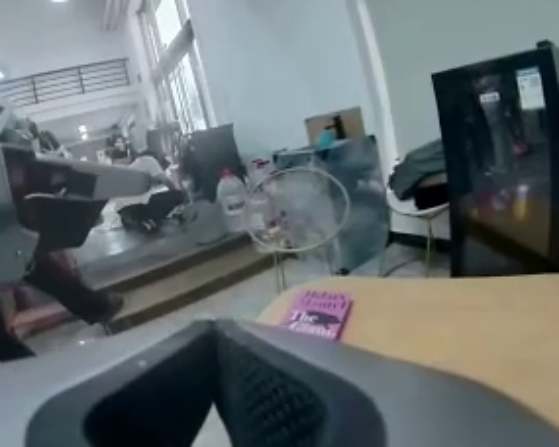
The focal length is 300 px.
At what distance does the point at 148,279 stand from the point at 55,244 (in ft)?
6.728

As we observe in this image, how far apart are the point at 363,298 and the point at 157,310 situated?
139.8cm

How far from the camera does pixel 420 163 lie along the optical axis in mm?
1586

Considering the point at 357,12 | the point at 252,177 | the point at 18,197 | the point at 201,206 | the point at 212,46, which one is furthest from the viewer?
the point at 212,46

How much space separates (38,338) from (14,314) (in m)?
0.281

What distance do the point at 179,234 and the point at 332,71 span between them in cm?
191.8

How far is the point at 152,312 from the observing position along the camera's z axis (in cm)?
177.8

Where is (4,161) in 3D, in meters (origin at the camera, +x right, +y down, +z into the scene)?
(-0.178, -0.034, 0.137)

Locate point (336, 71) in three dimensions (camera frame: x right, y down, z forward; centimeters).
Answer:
(46.1, -110.9, 203.6)

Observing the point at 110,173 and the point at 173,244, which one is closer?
the point at 110,173

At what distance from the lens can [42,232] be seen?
18.5 cm

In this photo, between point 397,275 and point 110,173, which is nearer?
point 110,173

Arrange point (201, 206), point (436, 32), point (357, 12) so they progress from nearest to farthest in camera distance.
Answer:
point (436, 32) → point (357, 12) → point (201, 206)

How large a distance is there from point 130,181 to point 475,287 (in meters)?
0.947

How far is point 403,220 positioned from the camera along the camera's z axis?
6.897 feet

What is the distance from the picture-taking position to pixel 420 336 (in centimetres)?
70.8

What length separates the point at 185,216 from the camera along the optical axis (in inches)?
91.78

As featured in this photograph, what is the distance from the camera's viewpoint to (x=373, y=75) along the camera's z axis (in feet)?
6.301

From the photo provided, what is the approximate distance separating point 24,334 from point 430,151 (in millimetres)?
2855

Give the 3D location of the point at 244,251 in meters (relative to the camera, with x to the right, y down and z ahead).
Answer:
(-0.278, 0.233, 2.389)

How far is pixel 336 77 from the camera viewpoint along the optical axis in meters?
2.057

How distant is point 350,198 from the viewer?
1.878 m

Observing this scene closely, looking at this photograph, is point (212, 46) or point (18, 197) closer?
point (18, 197)
